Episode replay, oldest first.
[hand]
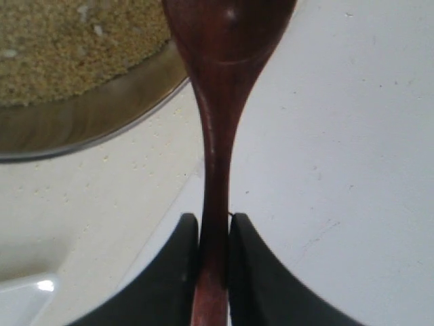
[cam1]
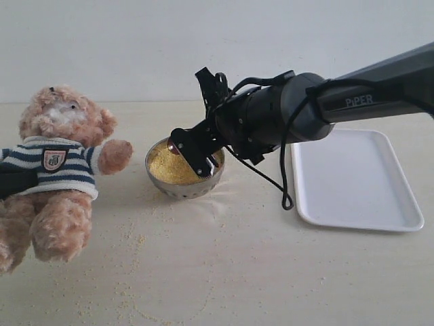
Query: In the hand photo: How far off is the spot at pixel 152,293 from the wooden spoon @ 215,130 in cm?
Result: About 4.8 cm apart.
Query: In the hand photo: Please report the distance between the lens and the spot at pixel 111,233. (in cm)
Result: Close to 32.1 cm.
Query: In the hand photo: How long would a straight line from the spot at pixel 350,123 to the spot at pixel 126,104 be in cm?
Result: Around 25.6 cm.
